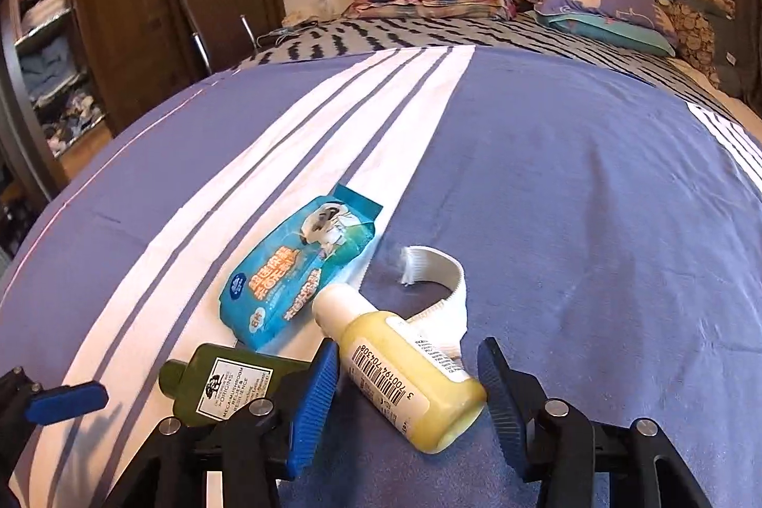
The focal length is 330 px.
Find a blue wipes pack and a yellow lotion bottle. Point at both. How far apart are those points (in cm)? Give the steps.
Blue wipes pack: pixel (300, 257), depth ≈ 14.7 cm
Yellow lotion bottle: pixel (422, 392), depth ≈ 9.5 cm
Offset across the image ≈ 7.0 cm
Depth offset = 14.7 − 9.5 = 5.2 cm
Total distance = √(offset across the image² + depth offset²) = √(7.0² + 5.2²) = 8.7 cm
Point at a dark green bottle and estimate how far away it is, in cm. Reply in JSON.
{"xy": [221, 377], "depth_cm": 10.8}
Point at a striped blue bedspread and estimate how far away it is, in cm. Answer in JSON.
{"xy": [644, 261], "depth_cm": 15.5}
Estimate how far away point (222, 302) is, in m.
0.14
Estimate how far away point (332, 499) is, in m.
0.10
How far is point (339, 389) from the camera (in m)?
0.13
